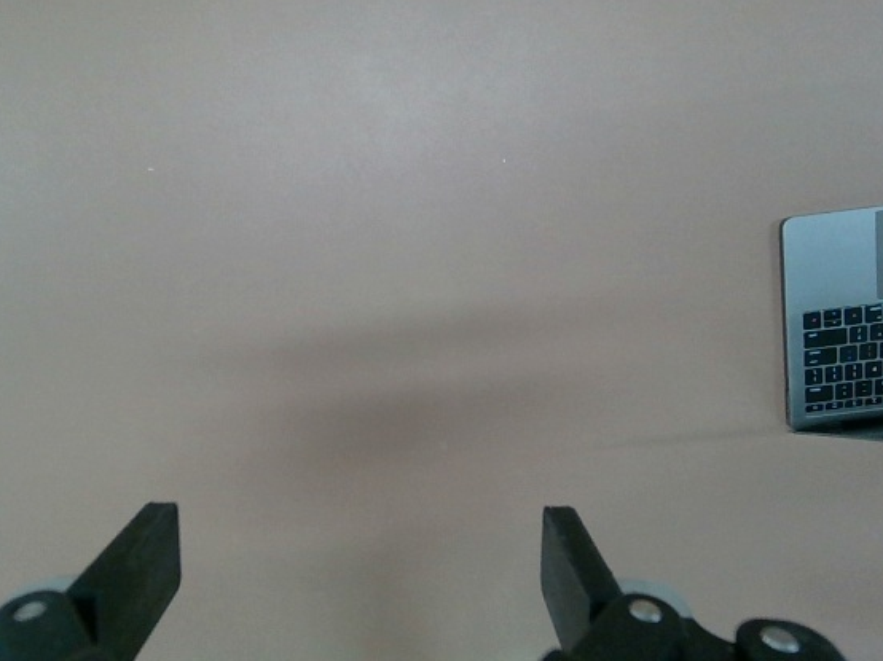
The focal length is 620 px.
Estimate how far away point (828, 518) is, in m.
0.612
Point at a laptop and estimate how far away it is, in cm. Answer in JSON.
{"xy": [845, 258], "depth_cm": 57.0}
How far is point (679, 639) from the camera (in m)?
0.098
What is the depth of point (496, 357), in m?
0.593
